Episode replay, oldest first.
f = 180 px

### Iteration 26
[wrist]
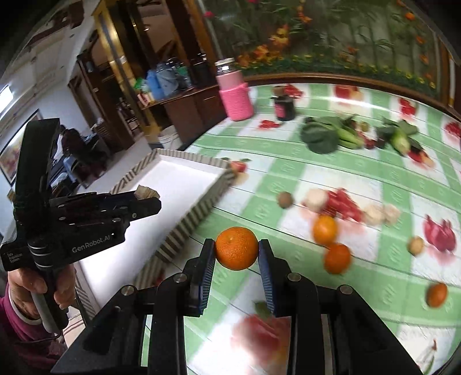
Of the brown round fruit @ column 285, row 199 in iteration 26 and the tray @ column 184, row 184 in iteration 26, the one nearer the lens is the brown round fruit.
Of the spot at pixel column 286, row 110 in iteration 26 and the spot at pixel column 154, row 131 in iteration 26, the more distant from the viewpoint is the spot at pixel column 154, row 131 in iteration 26.

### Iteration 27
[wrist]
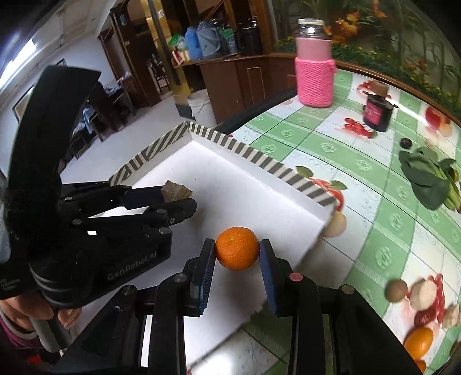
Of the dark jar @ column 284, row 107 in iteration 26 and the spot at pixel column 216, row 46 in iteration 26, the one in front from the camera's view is the dark jar @ column 284, row 107 in iteration 26.
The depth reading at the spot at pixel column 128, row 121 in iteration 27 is 276.2 centimeters.
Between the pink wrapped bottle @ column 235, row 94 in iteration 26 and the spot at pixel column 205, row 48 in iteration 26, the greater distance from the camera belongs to the spot at pixel column 205, row 48 in iteration 26.
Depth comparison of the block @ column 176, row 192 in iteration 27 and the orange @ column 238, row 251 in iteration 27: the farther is the block.
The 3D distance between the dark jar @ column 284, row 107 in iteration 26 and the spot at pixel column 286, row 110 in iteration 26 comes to 0.8 centimeters.
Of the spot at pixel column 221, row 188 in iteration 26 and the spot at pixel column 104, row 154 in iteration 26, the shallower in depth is the spot at pixel column 221, row 188 in iteration 26.
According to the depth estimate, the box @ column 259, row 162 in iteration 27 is 18.1 centimeters from the camera.
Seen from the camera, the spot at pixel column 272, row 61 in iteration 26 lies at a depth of 96.0 centimeters.
